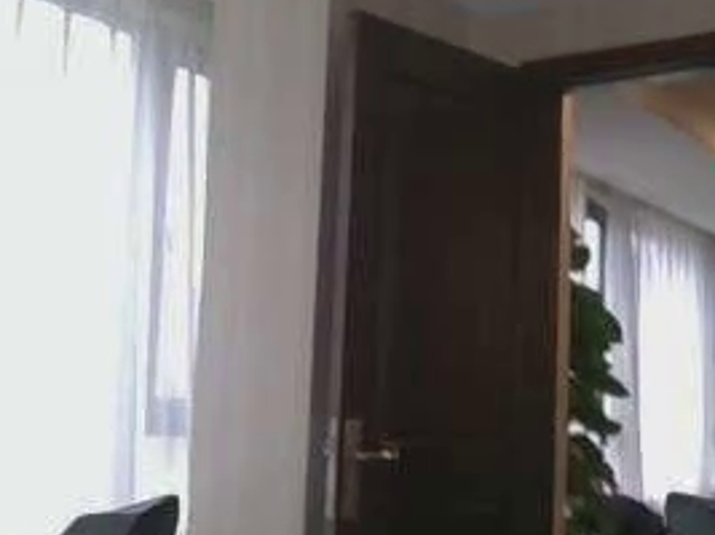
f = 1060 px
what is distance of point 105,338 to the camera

Its depth is about 319 cm.

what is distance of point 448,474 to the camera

Its depth is about 271 cm.

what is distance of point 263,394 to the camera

Its depth is about 265 cm.

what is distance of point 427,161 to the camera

Its depth is about 271 cm.

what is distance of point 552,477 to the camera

Its depth is about 299 cm.

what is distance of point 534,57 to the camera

Its depth is about 311 cm.

